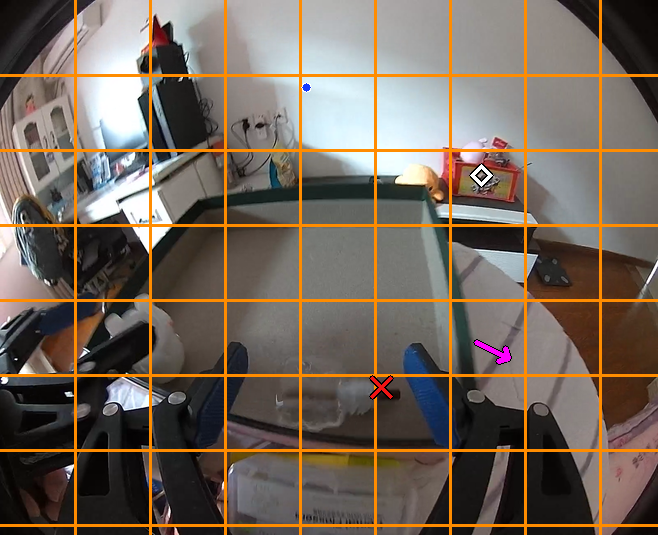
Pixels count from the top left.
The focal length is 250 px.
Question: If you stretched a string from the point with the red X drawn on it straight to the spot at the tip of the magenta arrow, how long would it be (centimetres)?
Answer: 10 cm

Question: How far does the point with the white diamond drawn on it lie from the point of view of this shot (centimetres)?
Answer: 84 cm

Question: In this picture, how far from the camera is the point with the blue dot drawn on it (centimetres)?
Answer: 89 cm

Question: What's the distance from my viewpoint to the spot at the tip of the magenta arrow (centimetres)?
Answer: 15 cm

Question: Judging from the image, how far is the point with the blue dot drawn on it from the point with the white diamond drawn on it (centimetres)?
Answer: 85 cm

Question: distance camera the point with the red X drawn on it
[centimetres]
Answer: 15 cm

